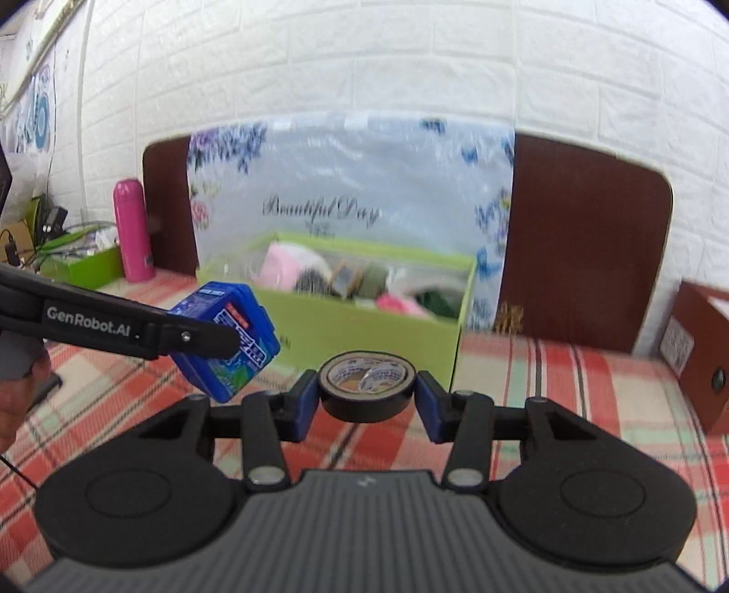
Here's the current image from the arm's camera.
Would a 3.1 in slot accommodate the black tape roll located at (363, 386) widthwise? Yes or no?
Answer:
yes
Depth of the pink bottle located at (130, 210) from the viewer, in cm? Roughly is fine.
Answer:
about 49 cm
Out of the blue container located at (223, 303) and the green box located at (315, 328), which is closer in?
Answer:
the blue container
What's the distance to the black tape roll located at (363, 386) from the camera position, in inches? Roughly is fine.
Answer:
about 5 in
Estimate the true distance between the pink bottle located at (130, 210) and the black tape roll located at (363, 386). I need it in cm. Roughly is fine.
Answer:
about 59 cm
